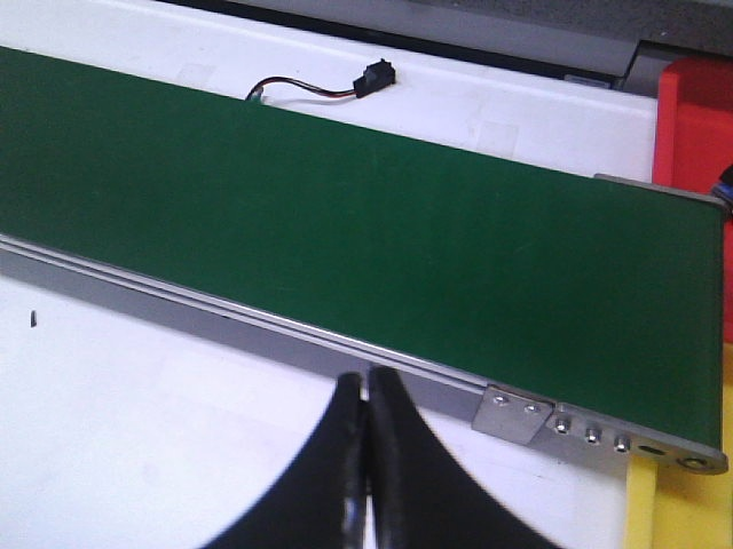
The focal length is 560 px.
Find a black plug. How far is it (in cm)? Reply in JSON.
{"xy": [378, 77], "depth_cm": 49.3}
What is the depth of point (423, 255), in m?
0.325
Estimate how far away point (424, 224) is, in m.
0.336
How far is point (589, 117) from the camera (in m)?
0.471
